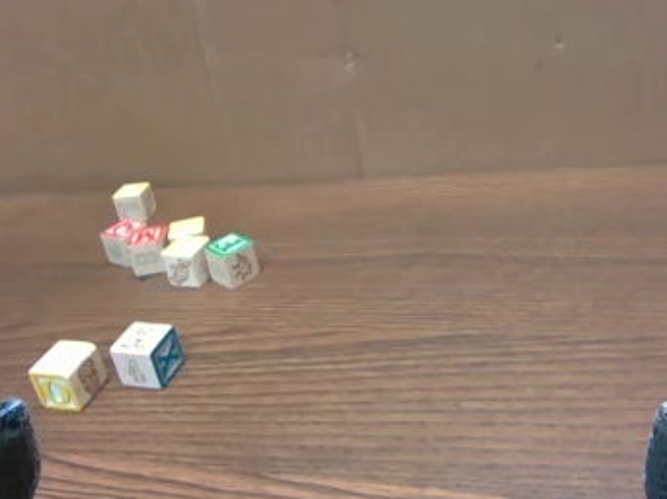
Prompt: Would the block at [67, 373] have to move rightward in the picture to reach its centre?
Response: Yes.

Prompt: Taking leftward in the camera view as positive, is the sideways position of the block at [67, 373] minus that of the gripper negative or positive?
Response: Positive.

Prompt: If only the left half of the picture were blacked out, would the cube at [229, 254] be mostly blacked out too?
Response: Yes.

